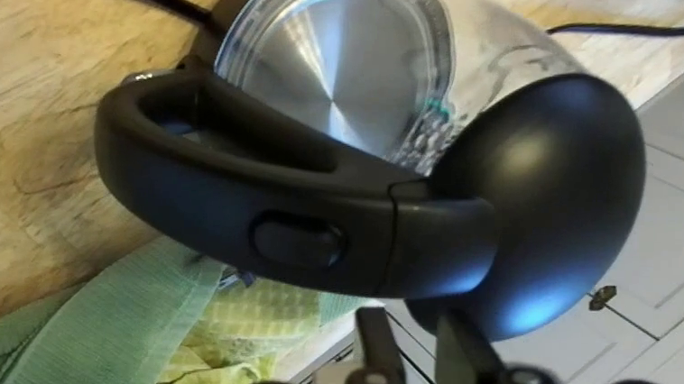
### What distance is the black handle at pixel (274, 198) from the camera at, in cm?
21 cm

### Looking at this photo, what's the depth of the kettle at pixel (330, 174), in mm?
225 mm

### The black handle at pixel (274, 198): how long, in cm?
15 cm

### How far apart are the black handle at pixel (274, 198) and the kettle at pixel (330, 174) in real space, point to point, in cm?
3 cm

